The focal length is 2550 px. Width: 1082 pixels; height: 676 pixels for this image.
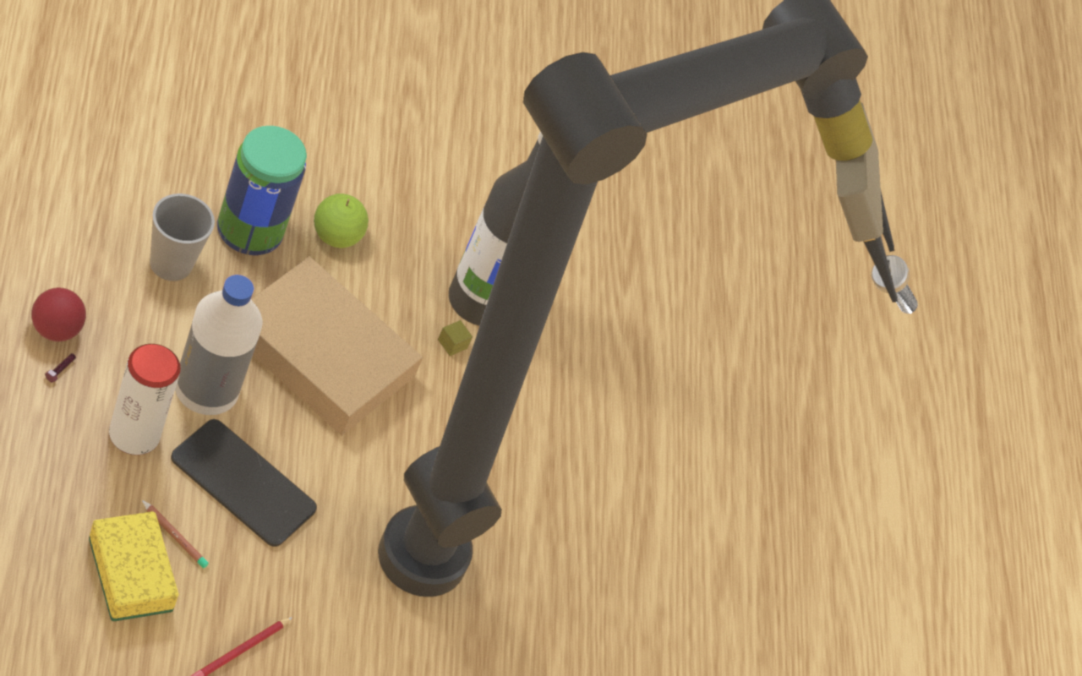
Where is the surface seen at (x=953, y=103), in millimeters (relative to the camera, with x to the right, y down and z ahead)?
(529, -300, 3271)

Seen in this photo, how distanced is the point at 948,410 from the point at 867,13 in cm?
61.8

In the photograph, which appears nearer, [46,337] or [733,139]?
[46,337]

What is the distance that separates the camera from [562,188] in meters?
2.082

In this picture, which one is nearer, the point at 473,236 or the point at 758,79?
the point at 758,79

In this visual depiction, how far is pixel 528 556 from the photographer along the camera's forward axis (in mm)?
2692

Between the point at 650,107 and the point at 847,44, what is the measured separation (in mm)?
384

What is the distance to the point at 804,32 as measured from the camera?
2374 mm

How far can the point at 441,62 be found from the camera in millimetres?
3061

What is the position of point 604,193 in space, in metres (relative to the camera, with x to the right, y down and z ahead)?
(0.075, -0.171, 3.015)

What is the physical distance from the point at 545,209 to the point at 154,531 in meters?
0.653

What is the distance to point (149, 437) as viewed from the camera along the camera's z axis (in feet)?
8.535

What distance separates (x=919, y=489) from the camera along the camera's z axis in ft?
9.488

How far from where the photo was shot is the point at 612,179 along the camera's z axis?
3.031 metres

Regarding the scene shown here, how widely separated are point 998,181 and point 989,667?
71.2 centimetres

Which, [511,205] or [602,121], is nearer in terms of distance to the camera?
[602,121]

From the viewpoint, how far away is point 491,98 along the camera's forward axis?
10.010 feet
